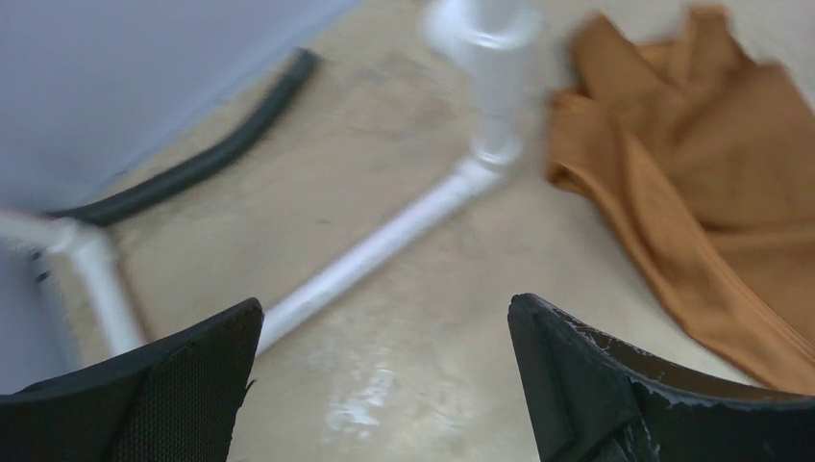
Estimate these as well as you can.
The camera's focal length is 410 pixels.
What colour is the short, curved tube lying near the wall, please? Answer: The curved tube near the wall is a dark grey or black colour.
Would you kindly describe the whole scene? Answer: The view looks down at a beige, slightly marked floor beside a pale bluish-grey surface, with white pipes and a dark curved tube. A crumpled brown cloth lies on the right. Two dark gripper fingers reach in from the bottom of the picture, and the background is somewhat blurry.
In which lateral direction, left or right, does the white pipe @ [383, 246] sit relative to the gripper? Tell me briefly. Answer: From what I can see, left.
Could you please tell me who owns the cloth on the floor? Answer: I'm sorry, but the photo doesn't show who owns the cloth.
how far forward along the tool axis is the white pipe @ [383, 246] relative to the finger tips
Tell me briefly. Answer: About 13.9 centimeters, forward only.
